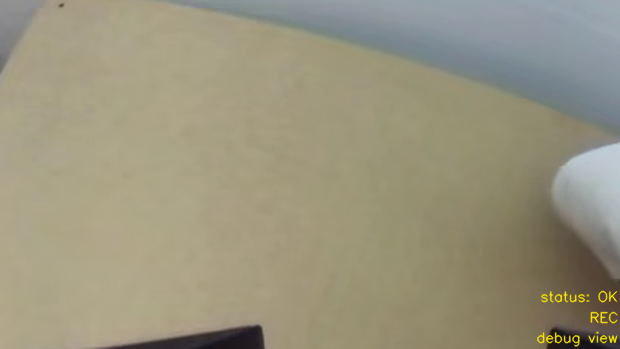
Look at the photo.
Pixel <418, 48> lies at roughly 49.6 cm from the camera.
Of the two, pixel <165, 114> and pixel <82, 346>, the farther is pixel <165, 114>.
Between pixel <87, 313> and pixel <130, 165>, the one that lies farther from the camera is pixel <130, 165>.
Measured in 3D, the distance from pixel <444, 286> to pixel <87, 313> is 28.8 cm.
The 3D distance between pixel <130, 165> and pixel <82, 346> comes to 15.2 cm.
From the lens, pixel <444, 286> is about 38.0 cm away.
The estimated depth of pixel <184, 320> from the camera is 34.4 cm.
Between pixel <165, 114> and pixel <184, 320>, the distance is 17.8 cm.
